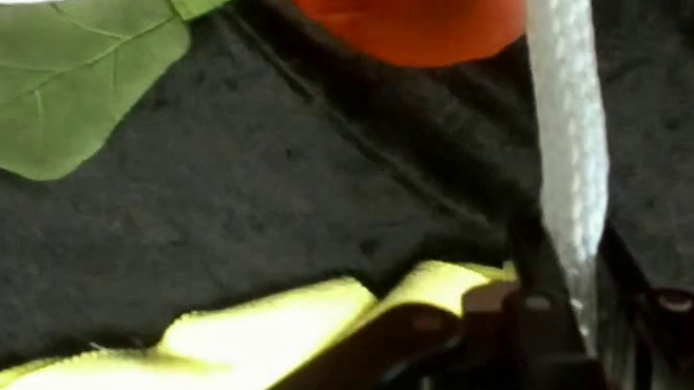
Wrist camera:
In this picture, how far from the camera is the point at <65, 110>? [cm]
about 22.5 cm
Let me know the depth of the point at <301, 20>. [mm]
about 245 mm
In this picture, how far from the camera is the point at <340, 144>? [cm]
about 26.8 cm
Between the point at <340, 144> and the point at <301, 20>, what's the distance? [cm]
about 4.6 cm
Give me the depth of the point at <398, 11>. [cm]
about 17.3 cm
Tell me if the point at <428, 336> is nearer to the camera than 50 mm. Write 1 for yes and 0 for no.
0
